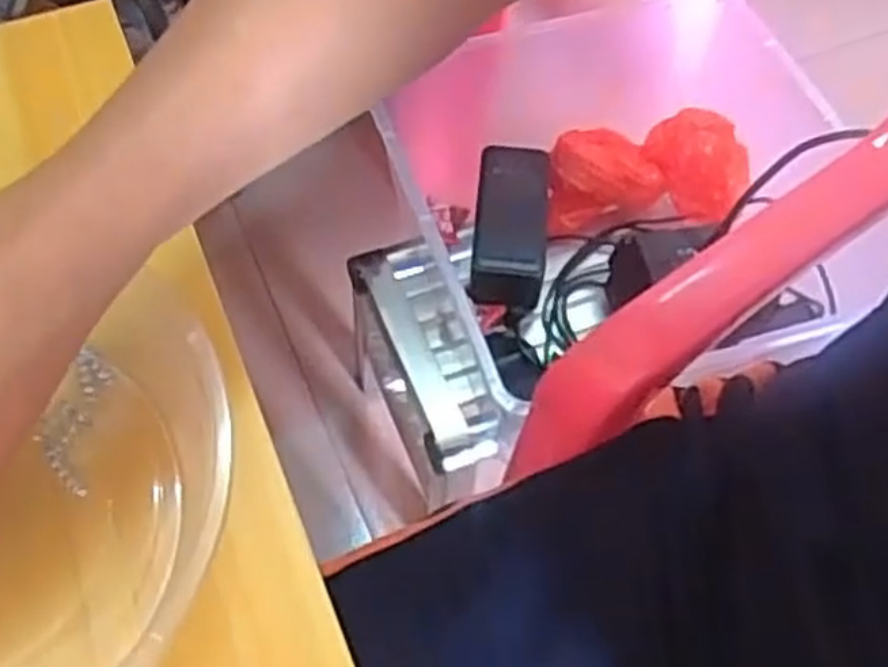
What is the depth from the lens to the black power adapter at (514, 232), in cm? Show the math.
Edges: (525, 147), (508, 316)
Physical size across the view ≈ 13.0 cm
Size in pixels = √((525 − 508)² + (316 − 147)²) = 170 px
Focal length ≈ 980 px
Depth = focal length × physical size ÷ size in pixels = 980 × 13.0 ÷ 170 = 74.9 cm
